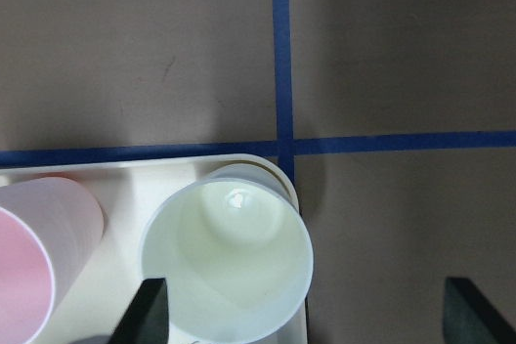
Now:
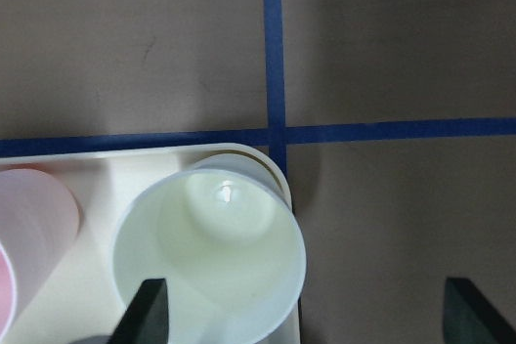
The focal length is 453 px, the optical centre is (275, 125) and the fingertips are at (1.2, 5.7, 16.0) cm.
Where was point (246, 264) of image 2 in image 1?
[258, 266]
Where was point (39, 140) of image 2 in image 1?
[67, 150]
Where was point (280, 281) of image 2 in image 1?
[289, 281]
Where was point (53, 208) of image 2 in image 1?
[82, 213]
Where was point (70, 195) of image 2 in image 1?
[96, 202]
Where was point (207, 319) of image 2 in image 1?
[224, 314]
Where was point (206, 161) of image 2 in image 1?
[221, 171]
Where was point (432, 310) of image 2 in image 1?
[432, 310]
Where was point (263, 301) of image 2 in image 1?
[274, 299]
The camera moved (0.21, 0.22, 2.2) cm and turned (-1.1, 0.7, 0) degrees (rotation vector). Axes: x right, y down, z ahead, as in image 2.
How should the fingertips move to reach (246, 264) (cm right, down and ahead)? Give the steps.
Match in image 1: (258, 266)
Lens distortion: small
With the camera's turn undone = (258, 266) rotated by (1.1, -0.7, 0) degrees = (253, 257)
Parallax in x = 253 - 246 = 7 px, too small to triangulate
Depth ≈ 24.6 cm
Right of the camera = (x - centre x) × depth / focal length = (246 - 275) × 24.6 / 453 = -1.6 cm
Down from the camera = (y - centre y) × depth / focal length = (264 - 125) × 24.6 / 453 = 7.5 cm
From the fingertips = (right, down, depth) - fingertips = (-1.6, 7.5, 24.6) - (1.2, 5.7, 16.0) = (-2.8, 1.8, 8.6) cm
Between the fingers? no
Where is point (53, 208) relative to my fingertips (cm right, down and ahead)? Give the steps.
Match in image 1: (82, 213)
Lens distortion: small
With the camera's turn undone = (82, 213) rotated by (1.1, -0.7, 0) degrees = (76, 204)
Parallax in x = 76 - 53 = 23 px
Pixels from centre = 76 - 275 = -199 px
Depth = (focal length × move right - pixels from centre × move ahead) / parallax = (453 × 0.21 - (-199) × 2.2) / 23 = (95.13 - (-437.8)) / 23 = 532.93 / 23 = 23.2 cm
Right of the camera = (x - centre x) × depth / focal length = (53 - 275) × 23.2 / 453 = -11.4 cm
Down from the camera = (y - centre y) × depth / focal length = (208 - 125) × 23.2 / 453 = 4.3 cm
From the fingertips = (right, down, depth) - fingertips = (-11.4, 4.3, 23.2) - (1.2, 5.7, 16.0) = (-12.6, -1.4, 7.2) cm
Between the fingers? no
